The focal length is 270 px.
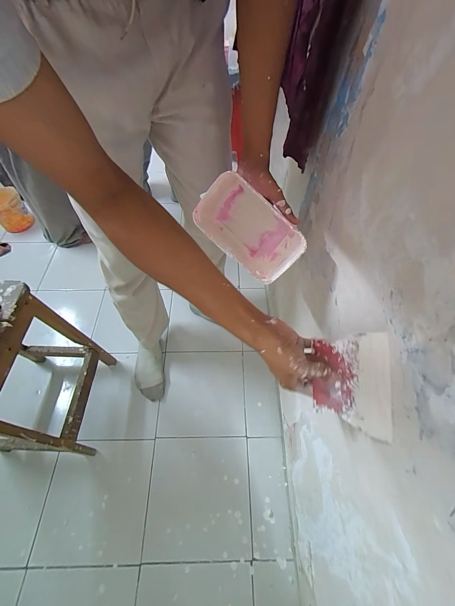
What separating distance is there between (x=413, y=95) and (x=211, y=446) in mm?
939

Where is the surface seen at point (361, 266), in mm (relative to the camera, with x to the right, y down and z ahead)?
(187, -50, 370)

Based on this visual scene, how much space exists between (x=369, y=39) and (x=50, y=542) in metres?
1.279

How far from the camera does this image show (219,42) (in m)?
0.446

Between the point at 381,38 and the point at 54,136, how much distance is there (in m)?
0.389

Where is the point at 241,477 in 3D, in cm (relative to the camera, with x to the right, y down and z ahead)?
(4.3, 53.7, 81.5)

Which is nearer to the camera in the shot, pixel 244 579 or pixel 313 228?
pixel 313 228

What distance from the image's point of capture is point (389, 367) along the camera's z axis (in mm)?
310

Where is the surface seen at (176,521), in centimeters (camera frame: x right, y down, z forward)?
(-14.7, 63.3, 76.7)

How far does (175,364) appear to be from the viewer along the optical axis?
3.303 feet

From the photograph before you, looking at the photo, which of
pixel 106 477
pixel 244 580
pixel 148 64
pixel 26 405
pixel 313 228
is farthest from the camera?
pixel 26 405

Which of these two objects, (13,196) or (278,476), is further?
(13,196)

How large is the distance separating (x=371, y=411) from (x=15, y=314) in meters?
0.659

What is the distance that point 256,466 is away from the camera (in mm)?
836

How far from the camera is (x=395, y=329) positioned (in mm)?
297

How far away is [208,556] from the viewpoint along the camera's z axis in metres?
0.726

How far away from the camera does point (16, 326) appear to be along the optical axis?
0.550m

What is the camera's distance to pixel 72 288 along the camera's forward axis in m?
1.384

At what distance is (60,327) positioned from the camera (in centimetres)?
69.7

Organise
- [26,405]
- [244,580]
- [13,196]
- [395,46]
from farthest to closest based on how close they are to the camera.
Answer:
[13,196] > [26,405] > [244,580] > [395,46]

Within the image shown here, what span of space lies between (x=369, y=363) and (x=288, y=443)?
0.590 m

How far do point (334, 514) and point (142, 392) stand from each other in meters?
0.680

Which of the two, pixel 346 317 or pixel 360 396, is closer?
pixel 360 396
